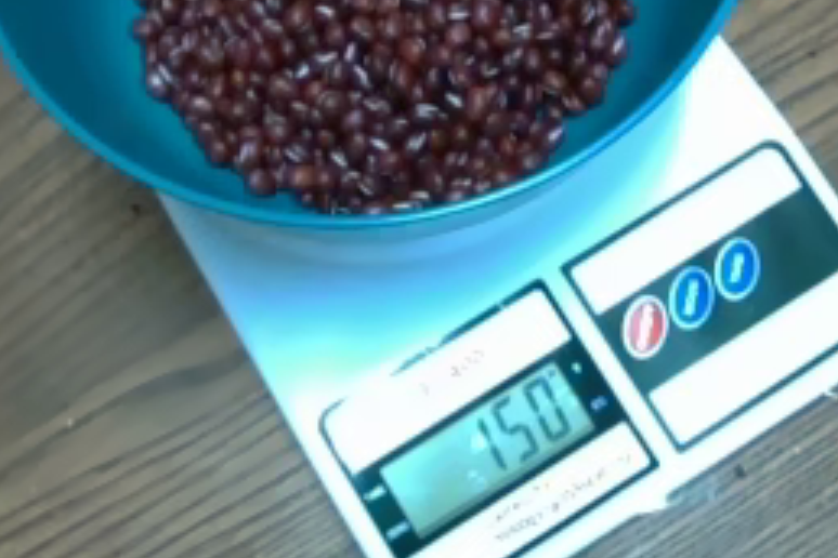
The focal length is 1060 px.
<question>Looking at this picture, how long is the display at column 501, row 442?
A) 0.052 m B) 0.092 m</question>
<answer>A</answer>
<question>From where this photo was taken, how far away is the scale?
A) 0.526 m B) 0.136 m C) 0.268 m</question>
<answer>C</answer>
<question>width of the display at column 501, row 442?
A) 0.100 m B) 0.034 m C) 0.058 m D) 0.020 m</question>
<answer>D</answer>
